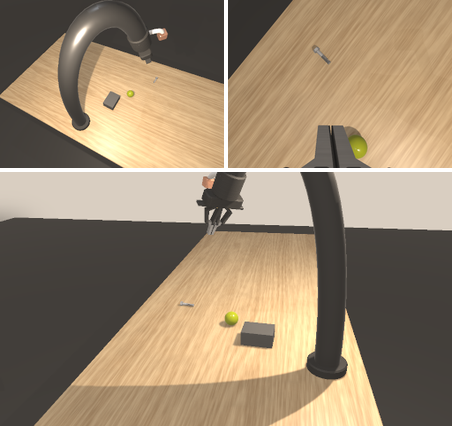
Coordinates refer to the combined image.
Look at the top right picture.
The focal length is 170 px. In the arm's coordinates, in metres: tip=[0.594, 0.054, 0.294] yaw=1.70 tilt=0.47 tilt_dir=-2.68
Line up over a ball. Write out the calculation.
Ball: pixel (358, 145)
Where the gripper would land: (340, 107)
Offset right in the picture ≈ 0.030 m
Offset up in the picture ≈ -0.060 m
Picture right, in the arm's axes = (cos(yaw), sin(yaw)) = (cos(1.70), sin(1.70)) = (-0.129, 0.992)
Picture up, in the arm's axes = (-sin(yaw), cos(yaw)) = (-0.992, -0.129)
Move = offset right × picture right + offset up × picture up = 0.030 × (-0.129, 0.992) + (-0.060) × (-0.992, -0.129) = (0.056, 0.037) m
Target = tip + move = (0.594, 0.054) + (0.056, 0.037) = (0.650, 0.091) m
Distance to move = √(0.056² + 0.037²) = 0.067 m
Lined up before the move (within 0.02 m)? 0.067 ≥ 0.02, so no
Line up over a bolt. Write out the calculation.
Bolt: pixel (321, 55)
Where the gripper would land: (340, 107)
Offset right in the picture ≈ -0.037 m
Offset up in the picture ≈ 0.110 m
Picture right, in the arm's axes = (cos(yaw), sin(yaw)) = (cos(1.70), sin(1.70)) = (-0.129, 0.992)
Picture up, in the arm's axes = (-sin(yaw), cos(yaw)) = (-0.992, -0.129)
Move = offset right × picture right + offset up × picture up = -0.037 × (-0.129, 0.992) + 0.110 × (-0.992, -0.129) = (-0.104, -0.051) m
Target = tip + move = (0.594, 0.054) + (-0.104, -0.051) = (0.490, 0.003) m
Distance to move = √((-0.104)² + (-0.051)²) = 0.116 m
Lined up before the move (within 0.02 m)? 0.116 ≥ 0.02, so no
